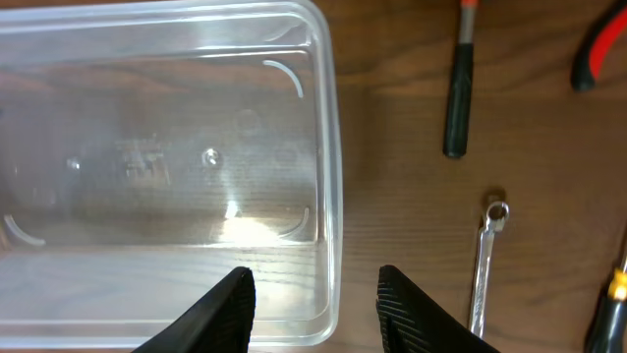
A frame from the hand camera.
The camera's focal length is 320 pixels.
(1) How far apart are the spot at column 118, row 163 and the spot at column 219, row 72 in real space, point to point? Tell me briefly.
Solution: Roughly 118 mm.
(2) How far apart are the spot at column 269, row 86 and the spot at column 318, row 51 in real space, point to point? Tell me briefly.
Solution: Roughly 45 mm.
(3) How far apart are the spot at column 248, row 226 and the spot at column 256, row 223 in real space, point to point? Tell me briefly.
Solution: Roughly 8 mm.
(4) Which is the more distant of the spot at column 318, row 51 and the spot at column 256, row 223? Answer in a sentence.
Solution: The more distant is the spot at column 256, row 223.
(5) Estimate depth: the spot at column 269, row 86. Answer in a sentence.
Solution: It's 243 mm away.
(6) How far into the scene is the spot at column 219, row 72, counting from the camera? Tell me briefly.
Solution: Depth: 242 mm.
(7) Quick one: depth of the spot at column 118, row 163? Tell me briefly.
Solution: Around 266 mm.
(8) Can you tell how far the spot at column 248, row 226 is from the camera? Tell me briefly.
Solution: Roughly 276 mm from the viewpoint.
